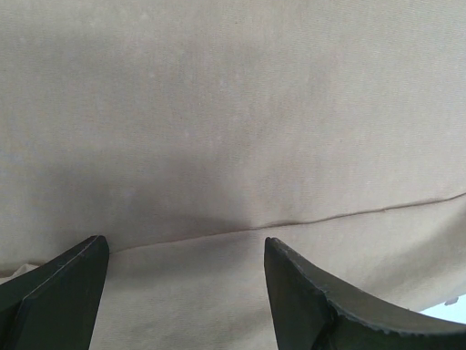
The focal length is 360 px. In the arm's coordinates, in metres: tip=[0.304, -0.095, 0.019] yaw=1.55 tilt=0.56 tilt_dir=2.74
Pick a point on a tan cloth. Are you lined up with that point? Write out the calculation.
Tan cloth: pixel (187, 114)
Where the gripper would land: (180, 234)
Offset right in the image ≈ 0.003 m
Offset up in the image ≈ 0.052 m
Image right, in the arm's axes = (cos(yaw), sin(yaw)) = (cos(1.55), sin(1.55)) = (0.021, 1.000)
Image up, in the arm's axes = (-sin(yaw), cos(yaw)) = (-1.000, 0.021)
Move = offset right * image right + offset up * image up = 0.003 * (0.021, 1.000) + 0.052 * (-1.000, 0.021) = (-0.052, 0.004) m
Target = tip + move = (0.304, -0.095) + (-0.052, 0.004) = (0.252, -0.091) m
Length of the move = sqrt((-0.052)^2 + 0.004^2) = 0.052 m
Lined up (within 0.02 m)? 0.052 >= 0.02, so no
